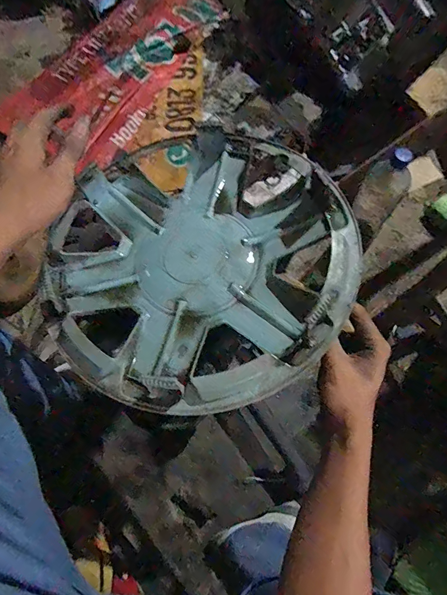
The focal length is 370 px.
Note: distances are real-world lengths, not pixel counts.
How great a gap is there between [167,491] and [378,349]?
55.6 centimetres

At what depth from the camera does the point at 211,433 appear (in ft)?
2.55

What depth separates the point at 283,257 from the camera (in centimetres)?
43.1

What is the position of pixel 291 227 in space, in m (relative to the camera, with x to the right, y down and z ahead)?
(0.080, -0.082, 0.444)

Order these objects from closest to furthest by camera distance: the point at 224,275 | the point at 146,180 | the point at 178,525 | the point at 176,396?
the point at 176,396 → the point at 224,275 → the point at 146,180 → the point at 178,525

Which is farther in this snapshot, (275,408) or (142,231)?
(275,408)

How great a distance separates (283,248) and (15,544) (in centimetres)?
43.6

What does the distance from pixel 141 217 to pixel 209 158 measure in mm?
121

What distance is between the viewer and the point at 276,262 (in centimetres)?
43.0

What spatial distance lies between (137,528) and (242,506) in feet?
0.68

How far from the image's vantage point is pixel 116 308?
411mm

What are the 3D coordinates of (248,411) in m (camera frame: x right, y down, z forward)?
(0.054, 0.248, 0.786)

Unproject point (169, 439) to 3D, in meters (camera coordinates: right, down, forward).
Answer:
(-0.116, 0.304, 0.768)

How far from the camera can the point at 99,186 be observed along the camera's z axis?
464 millimetres

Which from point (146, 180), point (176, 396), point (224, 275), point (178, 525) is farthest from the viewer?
point (178, 525)

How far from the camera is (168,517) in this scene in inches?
27.56

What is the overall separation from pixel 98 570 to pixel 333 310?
45.5cm

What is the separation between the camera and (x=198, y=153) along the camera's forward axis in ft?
1.62

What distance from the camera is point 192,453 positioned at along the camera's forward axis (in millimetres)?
760

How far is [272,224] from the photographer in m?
0.45

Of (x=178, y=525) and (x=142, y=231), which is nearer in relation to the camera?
(x=142, y=231)

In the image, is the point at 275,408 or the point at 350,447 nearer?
the point at 350,447

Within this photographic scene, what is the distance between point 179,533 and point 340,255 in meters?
0.62
